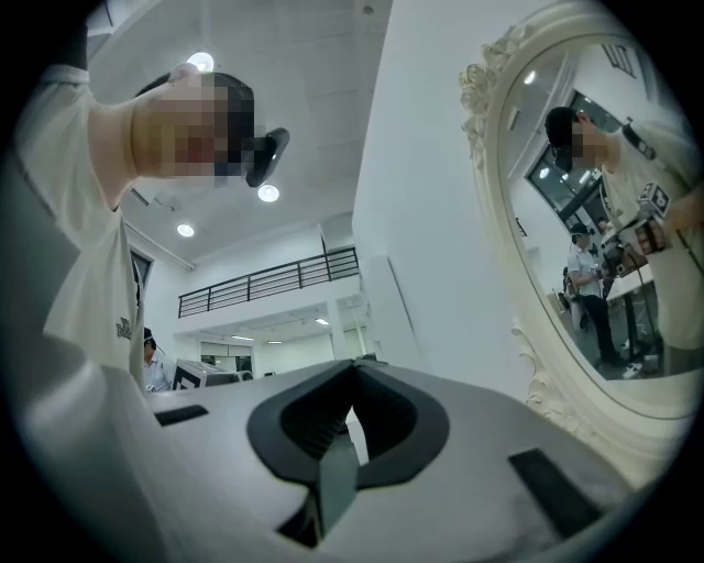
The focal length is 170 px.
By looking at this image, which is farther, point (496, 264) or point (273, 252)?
point (273, 252)

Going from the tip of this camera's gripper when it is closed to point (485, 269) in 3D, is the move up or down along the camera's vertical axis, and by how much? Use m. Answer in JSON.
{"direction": "up", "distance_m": 0.074}

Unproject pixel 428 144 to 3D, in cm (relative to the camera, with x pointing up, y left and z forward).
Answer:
(44.7, -25.6, 43.9)

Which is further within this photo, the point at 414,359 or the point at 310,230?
the point at 310,230

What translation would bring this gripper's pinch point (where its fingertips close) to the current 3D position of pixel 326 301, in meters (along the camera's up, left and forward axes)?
(-0.483, 0.570, 3.564)

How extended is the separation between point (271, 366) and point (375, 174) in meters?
6.640

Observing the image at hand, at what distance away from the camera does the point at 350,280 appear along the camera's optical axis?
3788mm

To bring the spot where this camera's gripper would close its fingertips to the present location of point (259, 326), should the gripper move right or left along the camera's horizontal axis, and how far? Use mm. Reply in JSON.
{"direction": "left", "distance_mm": 2696}

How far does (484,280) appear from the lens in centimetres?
38.3

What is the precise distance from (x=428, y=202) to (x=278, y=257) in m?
4.587

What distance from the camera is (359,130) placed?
10.838 feet

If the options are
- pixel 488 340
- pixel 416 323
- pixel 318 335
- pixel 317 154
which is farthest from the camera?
pixel 318 335

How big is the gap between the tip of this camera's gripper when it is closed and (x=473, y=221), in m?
0.469

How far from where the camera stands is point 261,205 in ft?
13.971

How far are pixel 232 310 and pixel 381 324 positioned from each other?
4381mm

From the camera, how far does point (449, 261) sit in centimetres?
54.1

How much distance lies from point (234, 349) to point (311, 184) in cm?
702.9

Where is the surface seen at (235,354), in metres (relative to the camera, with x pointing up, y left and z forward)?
(-3.229, 4.872, 5.801)

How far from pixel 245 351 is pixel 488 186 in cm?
793.0

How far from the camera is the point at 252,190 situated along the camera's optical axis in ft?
12.722

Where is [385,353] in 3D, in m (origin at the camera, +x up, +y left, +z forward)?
(-0.525, -0.233, 1.082)

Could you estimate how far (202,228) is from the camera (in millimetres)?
4171

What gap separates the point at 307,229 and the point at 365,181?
3.752 meters

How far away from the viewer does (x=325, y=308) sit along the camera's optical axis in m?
4.016

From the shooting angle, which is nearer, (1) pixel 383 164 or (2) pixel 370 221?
(1) pixel 383 164

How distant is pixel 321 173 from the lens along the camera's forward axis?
4052 mm

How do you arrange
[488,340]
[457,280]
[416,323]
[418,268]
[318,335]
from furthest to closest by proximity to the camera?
[318,335]
[416,323]
[418,268]
[457,280]
[488,340]
